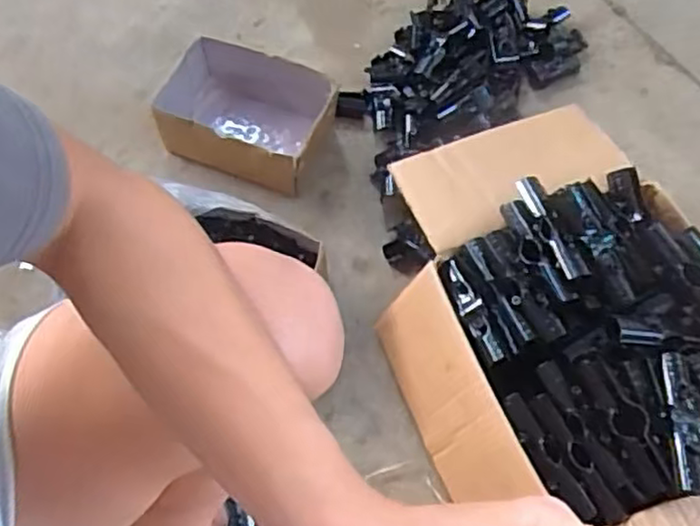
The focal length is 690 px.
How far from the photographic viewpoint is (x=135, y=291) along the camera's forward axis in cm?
33.2

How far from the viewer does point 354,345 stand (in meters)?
0.874

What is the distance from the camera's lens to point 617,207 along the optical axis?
0.768 metres

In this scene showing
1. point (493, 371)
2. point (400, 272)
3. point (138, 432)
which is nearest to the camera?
point (138, 432)

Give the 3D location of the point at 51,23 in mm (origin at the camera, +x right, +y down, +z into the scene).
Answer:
(-490, -393, 1127)

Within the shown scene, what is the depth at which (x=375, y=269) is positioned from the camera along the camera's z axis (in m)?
0.893

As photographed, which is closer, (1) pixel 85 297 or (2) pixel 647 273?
(1) pixel 85 297

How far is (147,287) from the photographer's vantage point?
33.0cm

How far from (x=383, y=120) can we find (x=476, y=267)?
343 mm

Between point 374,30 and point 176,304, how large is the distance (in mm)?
842

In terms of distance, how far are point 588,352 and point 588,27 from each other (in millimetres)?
618

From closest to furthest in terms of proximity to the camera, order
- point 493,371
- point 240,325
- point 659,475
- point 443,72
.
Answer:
point 240,325 < point 659,475 < point 493,371 < point 443,72

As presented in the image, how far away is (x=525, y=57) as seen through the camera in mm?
1031

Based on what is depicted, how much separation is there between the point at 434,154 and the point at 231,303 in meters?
0.550

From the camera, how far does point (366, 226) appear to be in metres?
0.914

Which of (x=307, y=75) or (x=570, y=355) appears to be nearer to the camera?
(x=570, y=355)

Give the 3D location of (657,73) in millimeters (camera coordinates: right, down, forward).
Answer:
(471, -289, 1051)

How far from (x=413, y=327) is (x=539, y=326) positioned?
5.74 inches

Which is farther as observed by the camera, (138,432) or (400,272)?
(400,272)

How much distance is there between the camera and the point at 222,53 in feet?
3.159

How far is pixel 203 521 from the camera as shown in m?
0.604

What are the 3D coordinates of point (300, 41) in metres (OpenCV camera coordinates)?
(-0.076, -0.339, 1.050)

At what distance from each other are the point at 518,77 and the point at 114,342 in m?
0.809
